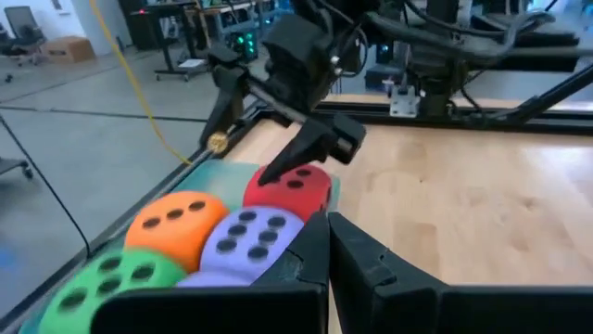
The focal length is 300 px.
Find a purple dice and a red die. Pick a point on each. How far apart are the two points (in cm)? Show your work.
Purple dice: at (246, 236), depth ≈ 25.3 cm
Red die: at (289, 188), depth ≈ 29.9 cm
Gap in the image plane ≈ 5.1 cm
Depth gap = 29.9 − 25.3 = 4.6 cm
Distance = √(gap in the image plane² + depth gap²) = √(5.1² + 4.6²) = 6.9 cm
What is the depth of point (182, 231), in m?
0.265
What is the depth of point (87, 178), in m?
2.091
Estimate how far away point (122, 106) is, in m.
3.299
